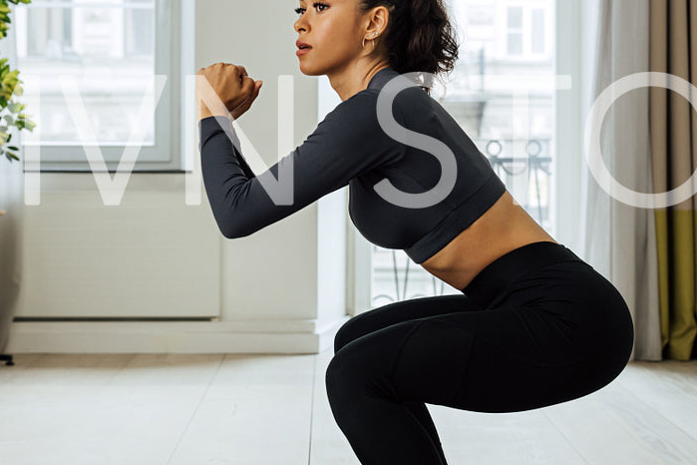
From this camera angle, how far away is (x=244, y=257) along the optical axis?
4.25m

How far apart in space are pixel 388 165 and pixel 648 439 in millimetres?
1573

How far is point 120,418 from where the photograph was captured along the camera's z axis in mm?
3187

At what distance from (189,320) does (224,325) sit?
14 centimetres

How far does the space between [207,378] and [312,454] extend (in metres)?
1.04

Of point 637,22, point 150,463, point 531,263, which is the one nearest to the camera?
point 531,263

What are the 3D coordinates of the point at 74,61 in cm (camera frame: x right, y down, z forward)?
(-111, -70, 459)

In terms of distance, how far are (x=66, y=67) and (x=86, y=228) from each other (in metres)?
0.75

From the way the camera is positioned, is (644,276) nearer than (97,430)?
No

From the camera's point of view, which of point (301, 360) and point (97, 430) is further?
point (301, 360)

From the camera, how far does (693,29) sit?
13.2ft

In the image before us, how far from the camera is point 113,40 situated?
458 centimetres

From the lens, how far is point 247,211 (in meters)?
1.67

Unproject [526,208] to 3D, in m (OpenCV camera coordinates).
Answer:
(0.76, -0.11, 4.82)

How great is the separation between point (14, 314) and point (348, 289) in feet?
4.36

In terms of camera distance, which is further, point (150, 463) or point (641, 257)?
point (641, 257)

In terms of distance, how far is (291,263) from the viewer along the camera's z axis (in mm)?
4241

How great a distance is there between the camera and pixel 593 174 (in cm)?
416

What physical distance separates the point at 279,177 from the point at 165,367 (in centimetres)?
242

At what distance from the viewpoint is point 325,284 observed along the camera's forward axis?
172 inches

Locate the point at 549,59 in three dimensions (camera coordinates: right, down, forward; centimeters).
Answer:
(85, -73, 471)

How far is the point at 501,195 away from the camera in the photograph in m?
1.74

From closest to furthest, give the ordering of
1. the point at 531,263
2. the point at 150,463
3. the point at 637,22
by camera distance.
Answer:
the point at 531,263
the point at 150,463
the point at 637,22
